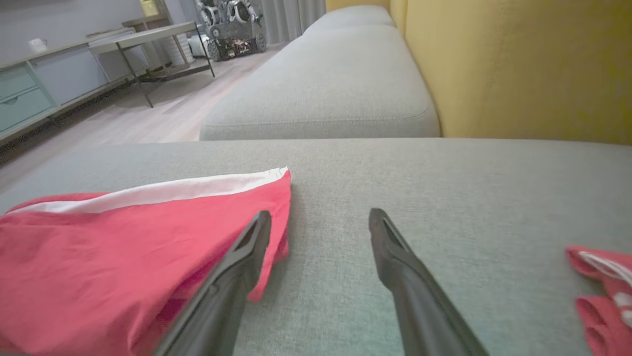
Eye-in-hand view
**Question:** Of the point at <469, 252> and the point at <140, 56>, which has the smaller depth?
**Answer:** the point at <469, 252>

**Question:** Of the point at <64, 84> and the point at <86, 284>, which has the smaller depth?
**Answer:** the point at <86, 284>

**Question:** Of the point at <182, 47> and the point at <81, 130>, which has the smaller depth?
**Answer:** the point at <81, 130>

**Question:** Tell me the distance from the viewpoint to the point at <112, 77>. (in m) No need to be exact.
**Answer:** approximately 2.1 meters

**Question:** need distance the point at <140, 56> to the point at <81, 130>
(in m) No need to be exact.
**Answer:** approximately 1.2 meters

